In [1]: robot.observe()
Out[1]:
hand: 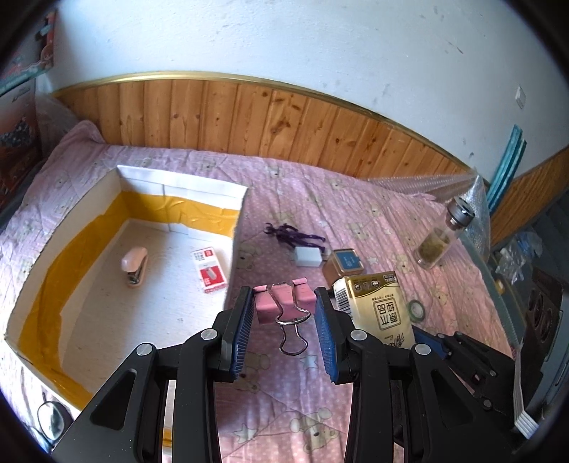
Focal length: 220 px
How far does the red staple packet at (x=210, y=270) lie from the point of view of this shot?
308 millimetres
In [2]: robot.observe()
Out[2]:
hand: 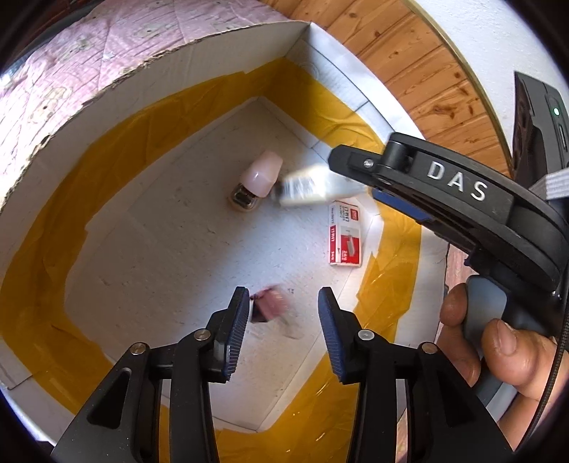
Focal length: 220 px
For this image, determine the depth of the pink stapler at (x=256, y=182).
165 millimetres
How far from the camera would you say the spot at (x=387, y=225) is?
249 millimetres
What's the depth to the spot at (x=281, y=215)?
214 millimetres
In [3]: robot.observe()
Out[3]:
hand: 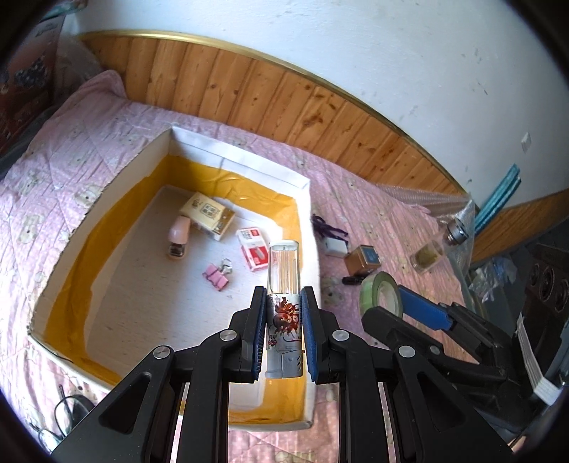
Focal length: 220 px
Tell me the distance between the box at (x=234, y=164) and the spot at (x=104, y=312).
269 millimetres
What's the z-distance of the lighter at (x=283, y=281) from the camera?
124 millimetres
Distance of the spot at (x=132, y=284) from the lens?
229 millimetres
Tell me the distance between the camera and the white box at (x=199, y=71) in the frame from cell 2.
93 millimetres
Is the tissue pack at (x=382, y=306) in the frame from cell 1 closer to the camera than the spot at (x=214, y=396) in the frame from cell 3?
No
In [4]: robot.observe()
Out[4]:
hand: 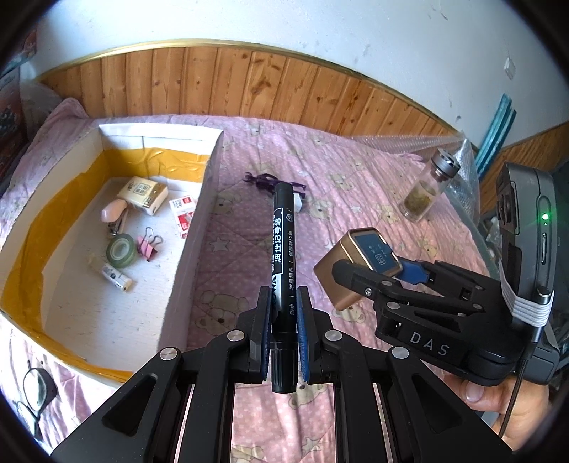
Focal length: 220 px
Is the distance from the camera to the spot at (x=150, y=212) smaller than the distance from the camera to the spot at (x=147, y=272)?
No
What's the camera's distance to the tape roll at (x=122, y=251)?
239 millimetres
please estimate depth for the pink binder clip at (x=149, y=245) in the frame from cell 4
251 millimetres
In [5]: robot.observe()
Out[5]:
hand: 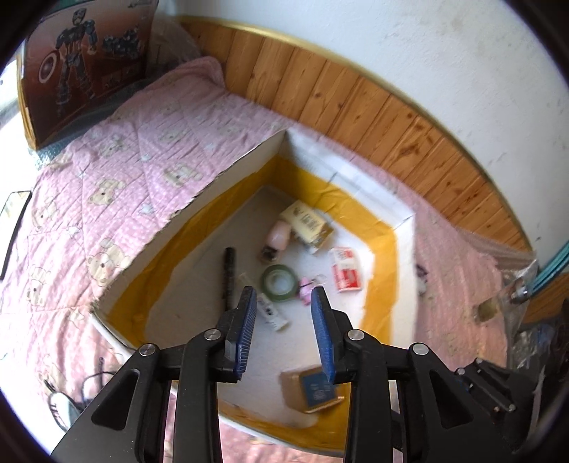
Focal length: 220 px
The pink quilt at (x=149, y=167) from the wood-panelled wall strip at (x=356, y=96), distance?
509 millimetres
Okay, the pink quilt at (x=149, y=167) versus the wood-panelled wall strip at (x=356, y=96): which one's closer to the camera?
The pink quilt
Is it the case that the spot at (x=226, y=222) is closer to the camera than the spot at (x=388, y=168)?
Yes
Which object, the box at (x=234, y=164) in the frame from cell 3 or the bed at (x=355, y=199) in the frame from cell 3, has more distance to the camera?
The bed
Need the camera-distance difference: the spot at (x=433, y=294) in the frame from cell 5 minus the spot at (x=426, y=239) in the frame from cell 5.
-97 millimetres
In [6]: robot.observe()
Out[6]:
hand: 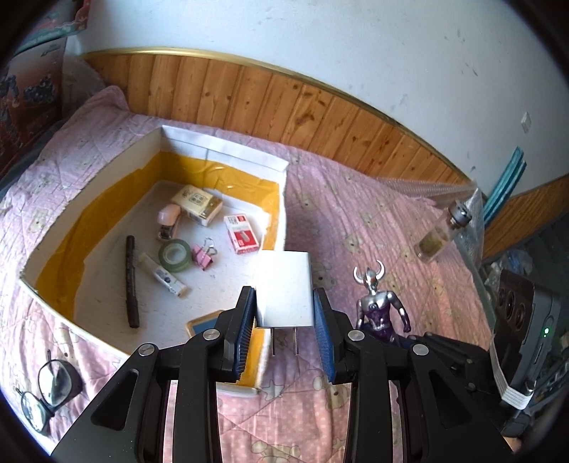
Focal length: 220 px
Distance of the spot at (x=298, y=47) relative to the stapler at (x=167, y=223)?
550 millimetres
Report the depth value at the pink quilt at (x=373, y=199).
621 millimetres
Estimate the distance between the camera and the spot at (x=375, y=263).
430 millimetres
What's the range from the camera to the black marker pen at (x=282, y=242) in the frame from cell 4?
132 millimetres
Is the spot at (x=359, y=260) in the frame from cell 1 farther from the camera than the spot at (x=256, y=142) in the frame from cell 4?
No
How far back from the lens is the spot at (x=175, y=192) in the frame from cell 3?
337 millimetres
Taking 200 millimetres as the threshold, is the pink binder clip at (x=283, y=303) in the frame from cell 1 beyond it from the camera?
No
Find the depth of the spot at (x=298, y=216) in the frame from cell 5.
326 millimetres
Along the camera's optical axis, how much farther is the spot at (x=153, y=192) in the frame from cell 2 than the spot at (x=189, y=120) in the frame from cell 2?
24 millimetres
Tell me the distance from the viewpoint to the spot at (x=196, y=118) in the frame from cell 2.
144 millimetres
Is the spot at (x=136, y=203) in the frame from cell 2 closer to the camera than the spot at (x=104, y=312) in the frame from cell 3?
Yes
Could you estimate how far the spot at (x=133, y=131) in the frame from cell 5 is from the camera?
344 millimetres
